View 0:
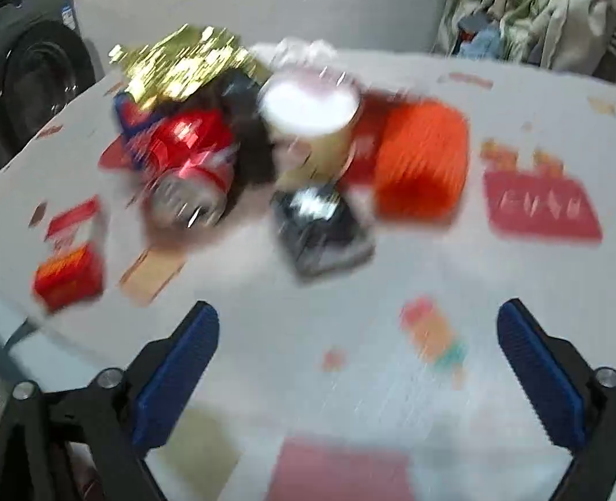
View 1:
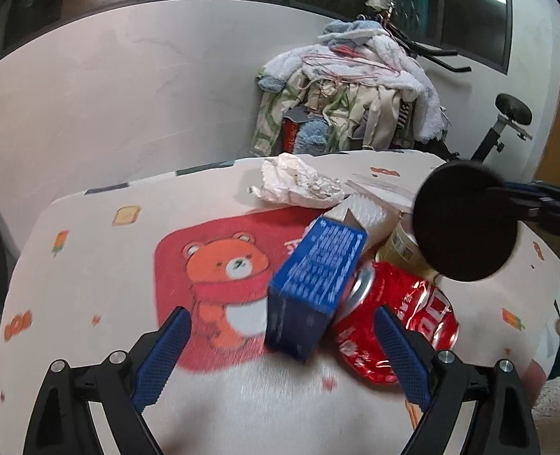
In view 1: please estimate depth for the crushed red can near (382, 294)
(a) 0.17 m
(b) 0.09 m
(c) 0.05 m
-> a
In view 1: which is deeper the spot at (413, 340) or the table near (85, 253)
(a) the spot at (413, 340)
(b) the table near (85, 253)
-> b
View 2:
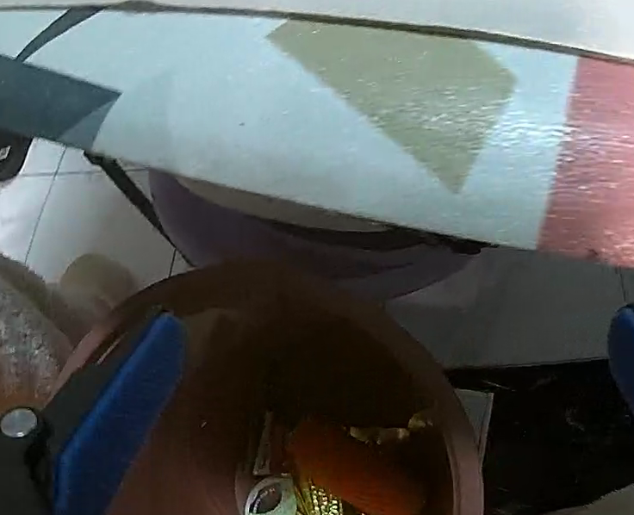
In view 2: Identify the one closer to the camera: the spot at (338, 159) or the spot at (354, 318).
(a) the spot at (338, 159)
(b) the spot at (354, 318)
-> a
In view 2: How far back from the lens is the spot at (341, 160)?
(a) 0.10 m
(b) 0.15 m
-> b
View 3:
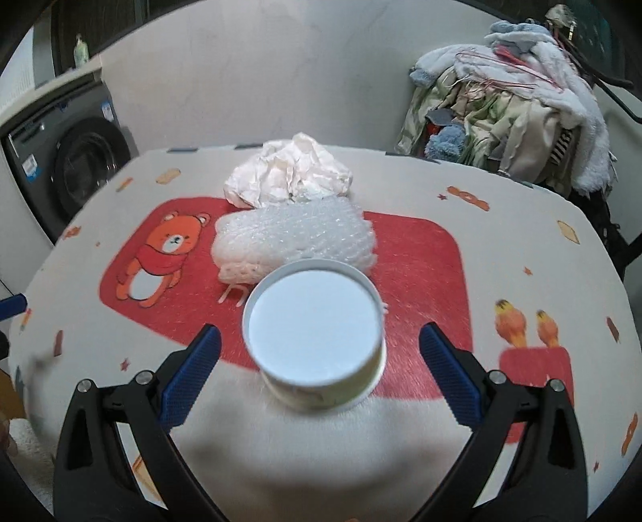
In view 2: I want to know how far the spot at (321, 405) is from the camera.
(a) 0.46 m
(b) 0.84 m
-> a
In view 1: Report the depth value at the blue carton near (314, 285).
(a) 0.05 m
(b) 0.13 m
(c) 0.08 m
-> b
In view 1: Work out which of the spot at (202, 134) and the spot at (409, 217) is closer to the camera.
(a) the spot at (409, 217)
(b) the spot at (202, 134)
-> a
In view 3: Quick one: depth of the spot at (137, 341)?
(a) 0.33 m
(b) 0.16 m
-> b
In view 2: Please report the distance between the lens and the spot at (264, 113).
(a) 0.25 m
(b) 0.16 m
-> b
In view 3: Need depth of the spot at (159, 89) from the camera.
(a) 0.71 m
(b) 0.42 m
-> a
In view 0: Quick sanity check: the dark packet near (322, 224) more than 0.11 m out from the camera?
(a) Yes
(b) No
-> a
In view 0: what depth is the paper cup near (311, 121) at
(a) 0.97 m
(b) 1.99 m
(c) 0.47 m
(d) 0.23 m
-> d
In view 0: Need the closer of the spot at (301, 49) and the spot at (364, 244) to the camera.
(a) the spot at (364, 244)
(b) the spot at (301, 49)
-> a
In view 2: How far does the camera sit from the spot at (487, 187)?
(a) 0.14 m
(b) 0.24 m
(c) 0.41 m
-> a
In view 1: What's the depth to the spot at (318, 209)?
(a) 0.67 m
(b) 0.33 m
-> b
